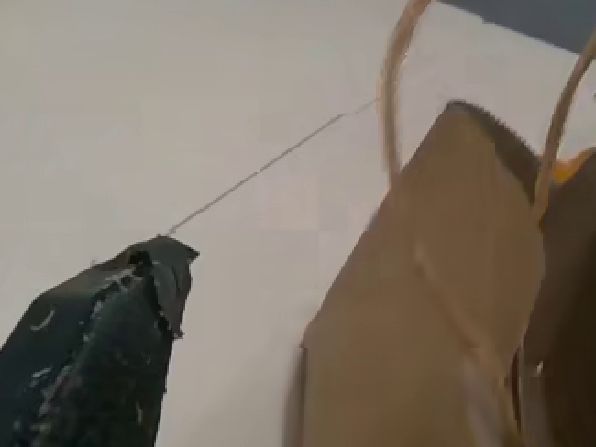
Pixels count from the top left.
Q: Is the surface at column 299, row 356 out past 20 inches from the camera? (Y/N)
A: N
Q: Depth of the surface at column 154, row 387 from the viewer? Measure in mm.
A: 91 millimetres
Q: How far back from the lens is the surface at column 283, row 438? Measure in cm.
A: 28.2 centimetres
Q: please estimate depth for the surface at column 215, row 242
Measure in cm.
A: 37.1 centimetres
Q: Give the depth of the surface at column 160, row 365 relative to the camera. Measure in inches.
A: 3.7 inches
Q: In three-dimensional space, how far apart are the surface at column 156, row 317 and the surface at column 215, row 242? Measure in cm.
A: 28.0 centimetres
